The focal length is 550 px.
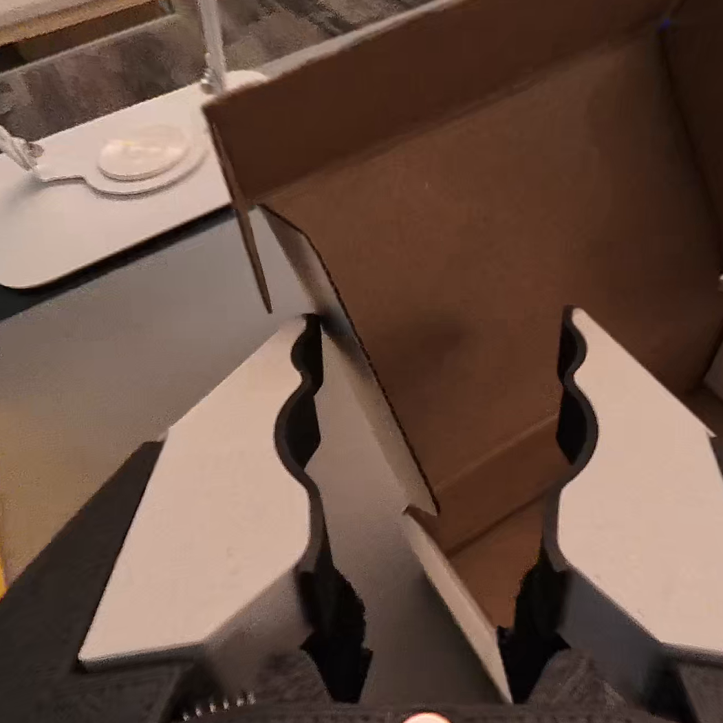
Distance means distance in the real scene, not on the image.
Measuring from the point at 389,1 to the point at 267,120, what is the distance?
250.7cm

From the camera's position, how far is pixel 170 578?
0.074 m

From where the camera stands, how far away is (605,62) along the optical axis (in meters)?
0.162

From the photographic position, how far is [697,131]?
16.7 cm

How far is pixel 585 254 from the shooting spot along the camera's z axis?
6.83 inches

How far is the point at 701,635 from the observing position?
57 mm

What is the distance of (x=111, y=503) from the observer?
87 mm

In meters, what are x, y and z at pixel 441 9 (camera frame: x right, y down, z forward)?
(0.018, -0.075, 0.117)

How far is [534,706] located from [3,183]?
0.490 metres

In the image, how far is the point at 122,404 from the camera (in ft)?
0.975

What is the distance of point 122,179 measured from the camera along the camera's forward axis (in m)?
0.403

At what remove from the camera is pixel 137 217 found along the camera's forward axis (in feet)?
1.261

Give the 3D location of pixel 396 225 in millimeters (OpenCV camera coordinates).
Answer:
(12, -39, 159)

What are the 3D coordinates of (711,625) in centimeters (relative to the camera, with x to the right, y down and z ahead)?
(4.1, 3.0, 5.8)
